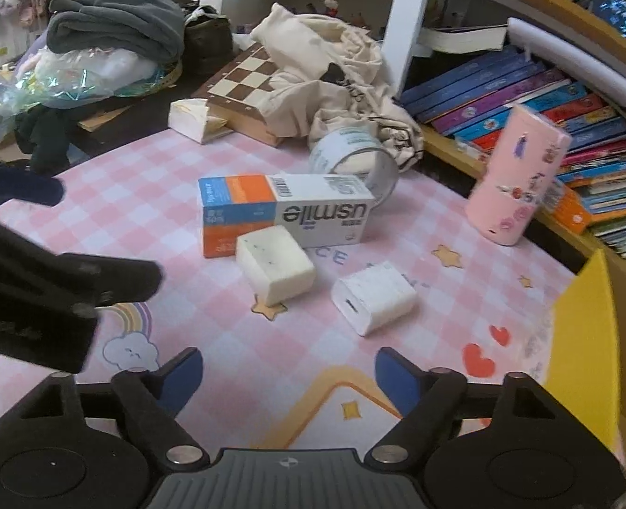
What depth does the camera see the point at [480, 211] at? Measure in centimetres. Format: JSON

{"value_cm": 40.5}

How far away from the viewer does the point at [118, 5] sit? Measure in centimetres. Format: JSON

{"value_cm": 34.1}

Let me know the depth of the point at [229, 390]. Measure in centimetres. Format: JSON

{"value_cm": 20.6}

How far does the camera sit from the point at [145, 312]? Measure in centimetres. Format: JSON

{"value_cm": 23.3}

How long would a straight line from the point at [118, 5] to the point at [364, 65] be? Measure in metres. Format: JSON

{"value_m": 0.359}

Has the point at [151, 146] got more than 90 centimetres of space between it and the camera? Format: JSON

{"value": false}

